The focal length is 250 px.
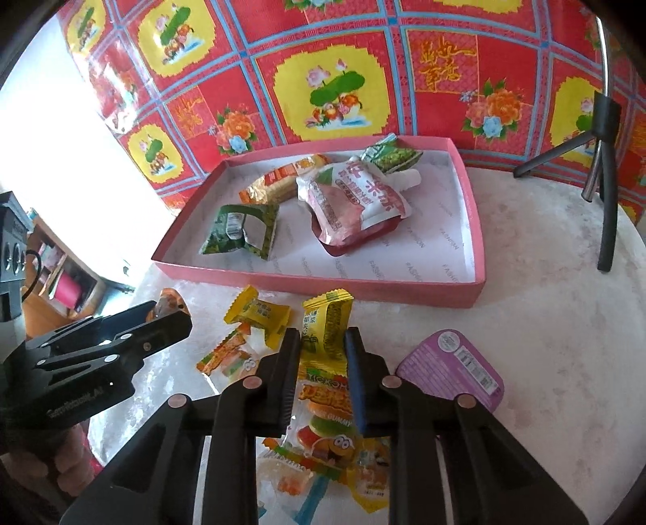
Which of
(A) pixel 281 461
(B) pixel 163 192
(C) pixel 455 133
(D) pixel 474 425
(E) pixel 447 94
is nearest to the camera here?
(D) pixel 474 425

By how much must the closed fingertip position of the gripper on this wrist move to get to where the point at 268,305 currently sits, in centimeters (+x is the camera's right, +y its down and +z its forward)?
(-3.8, -1.4, 3.1)

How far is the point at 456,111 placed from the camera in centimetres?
17.8

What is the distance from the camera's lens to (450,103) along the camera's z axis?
174mm

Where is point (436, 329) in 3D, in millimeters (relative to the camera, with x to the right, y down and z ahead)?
(69, 36, 138)

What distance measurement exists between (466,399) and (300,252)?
0.160 m

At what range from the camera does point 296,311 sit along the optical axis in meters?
0.168

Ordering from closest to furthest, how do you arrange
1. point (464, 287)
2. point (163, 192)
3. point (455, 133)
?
point (464, 287), point (455, 133), point (163, 192)

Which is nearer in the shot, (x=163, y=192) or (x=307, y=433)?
(x=307, y=433)

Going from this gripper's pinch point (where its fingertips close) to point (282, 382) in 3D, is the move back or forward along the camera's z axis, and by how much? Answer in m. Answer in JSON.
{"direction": "back", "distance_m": 0.049}

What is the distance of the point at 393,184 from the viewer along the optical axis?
0.187 meters

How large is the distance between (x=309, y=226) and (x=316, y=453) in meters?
0.172

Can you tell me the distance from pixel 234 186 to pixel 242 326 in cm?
20.9

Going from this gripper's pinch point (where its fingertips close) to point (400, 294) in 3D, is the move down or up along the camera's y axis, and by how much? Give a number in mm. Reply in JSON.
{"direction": "up", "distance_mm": 23}

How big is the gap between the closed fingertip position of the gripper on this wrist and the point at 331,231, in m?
0.073

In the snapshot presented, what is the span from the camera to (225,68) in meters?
0.181

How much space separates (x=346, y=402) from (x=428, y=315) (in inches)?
2.98

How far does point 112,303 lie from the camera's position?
113.2 cm

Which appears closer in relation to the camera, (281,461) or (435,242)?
(281,461)

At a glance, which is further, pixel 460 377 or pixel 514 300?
pixel 514 300

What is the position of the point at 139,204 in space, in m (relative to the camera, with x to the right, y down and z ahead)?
(-0.408, -0.145, 0.424)

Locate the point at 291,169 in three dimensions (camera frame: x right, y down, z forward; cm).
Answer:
(-3.3, -10.2, 23.5)

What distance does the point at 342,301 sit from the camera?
11.9 cm

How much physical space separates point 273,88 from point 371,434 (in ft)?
0.932

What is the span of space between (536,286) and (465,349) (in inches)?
3.41

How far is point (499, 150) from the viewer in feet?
0.631

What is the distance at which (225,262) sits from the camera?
21.4 cm
